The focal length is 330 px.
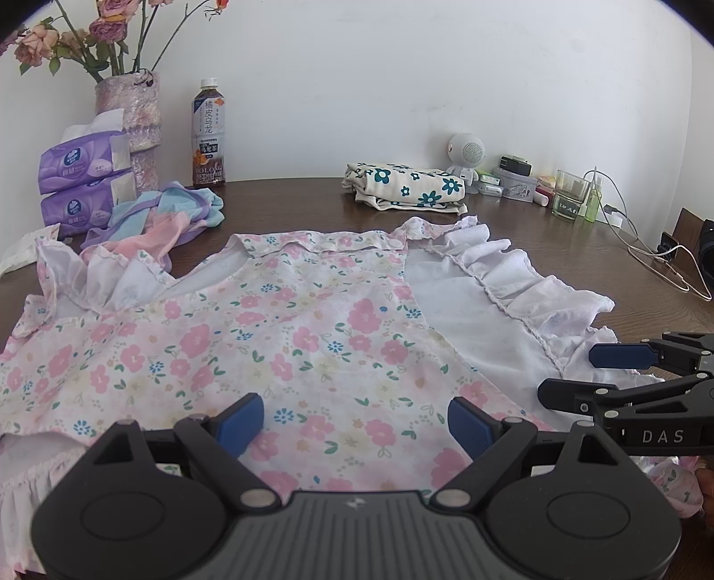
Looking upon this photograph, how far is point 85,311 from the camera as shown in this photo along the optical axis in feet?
0.64

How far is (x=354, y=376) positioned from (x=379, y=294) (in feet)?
0.25

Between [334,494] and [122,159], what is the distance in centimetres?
52.0

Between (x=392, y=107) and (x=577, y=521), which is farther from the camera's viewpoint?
(x=392, y=107)

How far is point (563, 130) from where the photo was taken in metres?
0.67

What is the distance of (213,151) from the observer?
1.610 feet

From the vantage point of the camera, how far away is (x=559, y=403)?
0.522ft

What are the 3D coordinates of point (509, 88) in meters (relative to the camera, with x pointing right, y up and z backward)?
(0.368, 0.564, -0.585)

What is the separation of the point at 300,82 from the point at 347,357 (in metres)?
0.58

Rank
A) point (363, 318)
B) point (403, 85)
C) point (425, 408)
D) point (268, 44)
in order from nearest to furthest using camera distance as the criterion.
point (425, 408) → point (363, 318) → point (268, 44) → point (403, 85)

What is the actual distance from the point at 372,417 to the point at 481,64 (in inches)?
31.13

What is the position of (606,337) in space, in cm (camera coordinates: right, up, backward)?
(20.5, -1.2, -21.5)

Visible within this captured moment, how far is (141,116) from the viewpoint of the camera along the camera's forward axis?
0.38 m

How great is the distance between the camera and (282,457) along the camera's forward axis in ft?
0.46

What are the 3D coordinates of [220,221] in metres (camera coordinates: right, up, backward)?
(-0.161, 0.120, -0.356)

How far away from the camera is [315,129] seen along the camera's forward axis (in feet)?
1.88

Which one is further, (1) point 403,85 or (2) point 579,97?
(2) point 579,97

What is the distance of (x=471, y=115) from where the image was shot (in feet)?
2.03

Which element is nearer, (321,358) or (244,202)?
(321,358)

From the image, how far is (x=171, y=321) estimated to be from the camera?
20.5cm

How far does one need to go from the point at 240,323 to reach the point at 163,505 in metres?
0.17

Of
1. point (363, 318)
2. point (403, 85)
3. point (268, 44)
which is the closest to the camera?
point (363, 318)

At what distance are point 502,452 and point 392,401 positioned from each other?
98 millimetres
